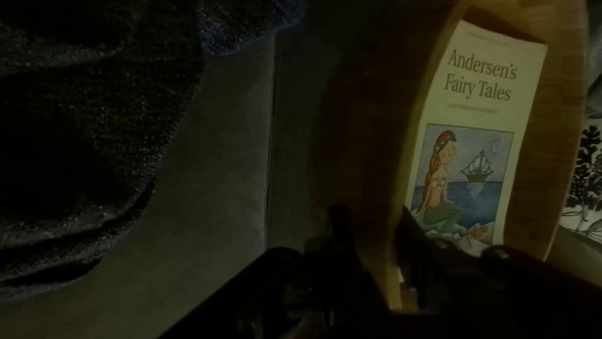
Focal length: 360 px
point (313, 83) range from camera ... 38.6 cm
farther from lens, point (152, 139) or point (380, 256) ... Point (152, 139)
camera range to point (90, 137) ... 19.3 cm
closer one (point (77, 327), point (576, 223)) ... Point (77, 327)
